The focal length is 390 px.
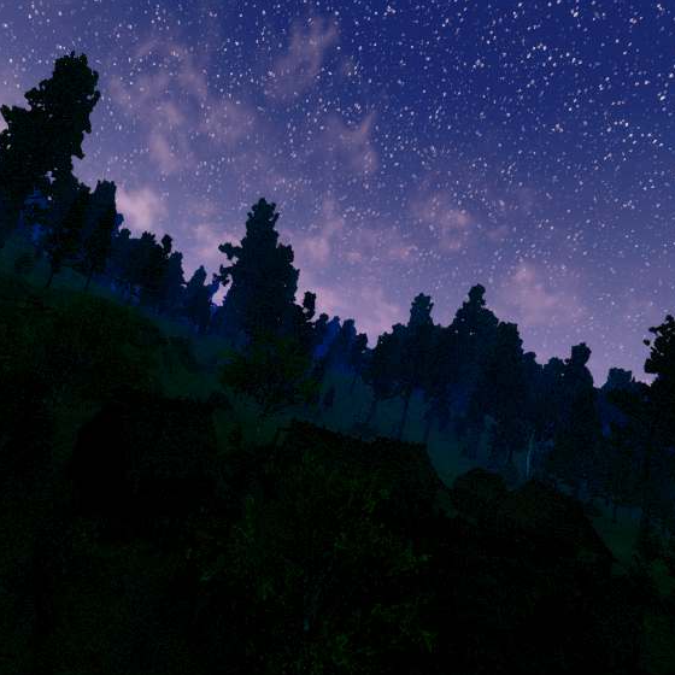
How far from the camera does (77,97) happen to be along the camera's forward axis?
68.5 metres

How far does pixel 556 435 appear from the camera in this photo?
8145 centimetres

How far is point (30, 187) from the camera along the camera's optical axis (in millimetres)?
67607

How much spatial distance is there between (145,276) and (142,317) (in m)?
8.86

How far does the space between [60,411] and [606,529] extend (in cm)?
8376

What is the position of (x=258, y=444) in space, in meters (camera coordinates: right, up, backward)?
(-11.88, -15.84, -57.51)

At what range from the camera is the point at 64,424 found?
134ft

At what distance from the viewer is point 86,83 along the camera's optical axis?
69.2 m

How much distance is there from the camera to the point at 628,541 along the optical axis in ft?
208

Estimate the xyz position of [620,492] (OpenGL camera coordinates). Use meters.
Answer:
(50.35, -27.62, -71.97)

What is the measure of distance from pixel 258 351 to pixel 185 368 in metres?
37.2

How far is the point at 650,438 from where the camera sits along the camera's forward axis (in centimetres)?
6517

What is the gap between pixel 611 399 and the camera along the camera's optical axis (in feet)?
227

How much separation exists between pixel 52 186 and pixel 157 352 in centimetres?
3719

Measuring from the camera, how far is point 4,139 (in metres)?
65.8

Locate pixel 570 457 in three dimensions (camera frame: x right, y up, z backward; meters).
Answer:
(45.62, -23.49, -78.47)
